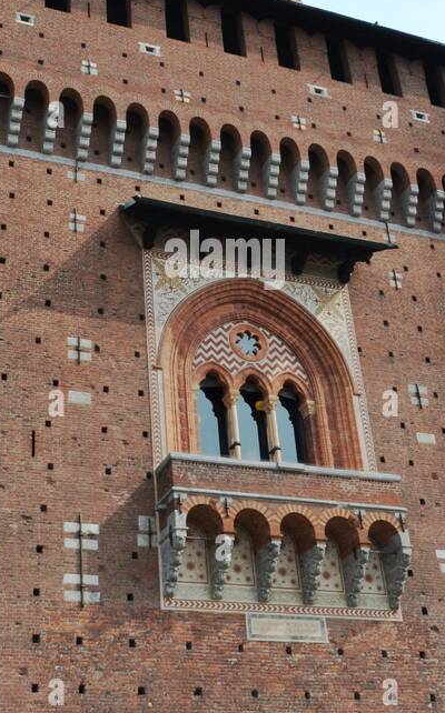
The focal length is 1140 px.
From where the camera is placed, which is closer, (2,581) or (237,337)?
(2,581)

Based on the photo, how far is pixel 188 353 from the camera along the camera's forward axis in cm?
1915

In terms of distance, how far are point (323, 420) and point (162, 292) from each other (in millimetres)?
3544

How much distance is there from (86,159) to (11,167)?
1.40 metres

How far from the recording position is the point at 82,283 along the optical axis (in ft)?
61.4

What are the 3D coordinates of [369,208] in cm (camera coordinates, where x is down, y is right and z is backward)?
(-295, 293, -2246)

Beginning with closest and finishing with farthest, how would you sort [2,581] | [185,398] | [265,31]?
[2,581], [185,398], [265,31]

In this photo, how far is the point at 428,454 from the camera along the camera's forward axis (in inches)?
789

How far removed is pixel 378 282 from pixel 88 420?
22.4ft

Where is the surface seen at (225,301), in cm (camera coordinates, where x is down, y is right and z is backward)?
(-97, 5, -1991)

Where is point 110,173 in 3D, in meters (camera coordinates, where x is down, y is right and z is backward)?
(-3.26, -1.99, -20.09)

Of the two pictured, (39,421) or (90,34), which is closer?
(39,421)

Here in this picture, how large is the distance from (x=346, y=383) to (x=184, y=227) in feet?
13.0

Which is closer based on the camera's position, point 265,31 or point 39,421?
point 39,421

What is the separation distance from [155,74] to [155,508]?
8450 millimetres

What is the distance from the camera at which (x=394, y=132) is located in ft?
76.0

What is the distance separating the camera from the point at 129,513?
675 inches

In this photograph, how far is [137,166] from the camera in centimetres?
2041

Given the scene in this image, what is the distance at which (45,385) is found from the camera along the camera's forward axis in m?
17.6

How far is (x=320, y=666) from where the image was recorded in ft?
56.7

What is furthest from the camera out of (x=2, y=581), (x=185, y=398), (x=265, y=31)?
(x=265, y=31)

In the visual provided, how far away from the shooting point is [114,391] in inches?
710

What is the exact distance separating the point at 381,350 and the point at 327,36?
7.39 m
